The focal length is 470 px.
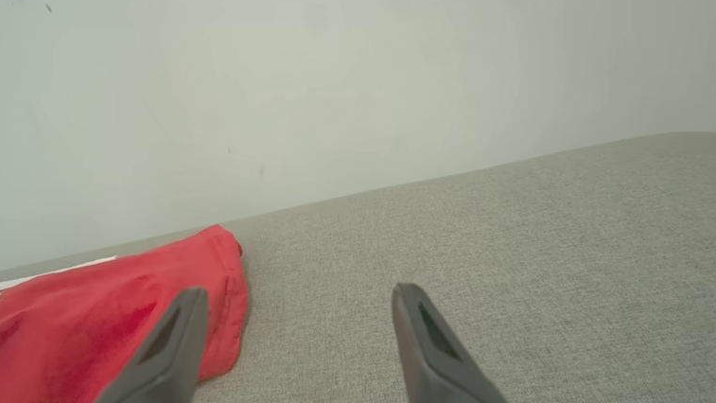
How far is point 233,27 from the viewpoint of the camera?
570mm

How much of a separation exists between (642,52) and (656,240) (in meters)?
0.383

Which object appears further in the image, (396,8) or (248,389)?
(396,8)

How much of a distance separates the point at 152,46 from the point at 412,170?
13.88 inches

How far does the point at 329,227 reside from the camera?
0.393 m

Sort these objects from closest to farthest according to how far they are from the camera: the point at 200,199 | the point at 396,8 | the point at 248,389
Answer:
the point at 248,389 < the point at 396,8 < the point at 200,199

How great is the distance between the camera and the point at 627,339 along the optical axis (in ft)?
0.726

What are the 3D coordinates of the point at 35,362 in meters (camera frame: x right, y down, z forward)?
(-0.162, 0.079, 0.209)

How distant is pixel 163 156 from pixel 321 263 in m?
0.380

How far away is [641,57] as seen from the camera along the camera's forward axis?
59.2 cm

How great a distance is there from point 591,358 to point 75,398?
0.253 meters

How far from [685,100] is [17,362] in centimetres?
71.9

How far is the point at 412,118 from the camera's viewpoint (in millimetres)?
609

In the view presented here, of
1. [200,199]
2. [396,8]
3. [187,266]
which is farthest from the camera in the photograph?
[200,199]

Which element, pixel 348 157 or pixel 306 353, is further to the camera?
pixel 348 157

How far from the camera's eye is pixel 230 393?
0.227 meters

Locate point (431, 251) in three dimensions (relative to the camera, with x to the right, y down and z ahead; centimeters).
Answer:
(5.1, 3.4, 32.2)

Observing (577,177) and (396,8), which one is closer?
(577,177)

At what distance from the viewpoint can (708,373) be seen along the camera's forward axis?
0.645 ft

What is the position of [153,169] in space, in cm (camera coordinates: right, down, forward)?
(-27.3, -4.3, 61.9)

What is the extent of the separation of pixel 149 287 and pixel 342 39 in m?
0.416

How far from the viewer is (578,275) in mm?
271

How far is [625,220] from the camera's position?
0.320m
